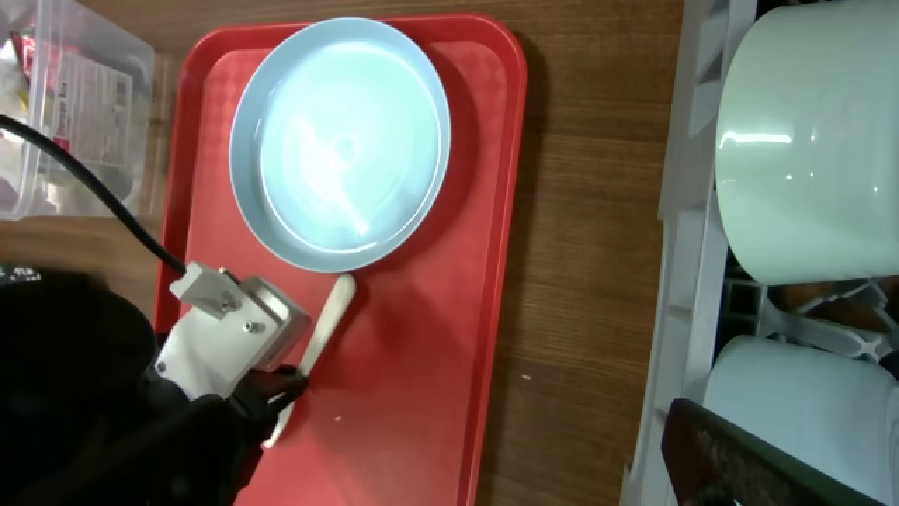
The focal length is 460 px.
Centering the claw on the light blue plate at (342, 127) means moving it 8 cm left and 1 cm up.
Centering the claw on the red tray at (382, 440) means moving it 5 cm left and 19 cm down.
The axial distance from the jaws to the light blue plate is 28 cm.
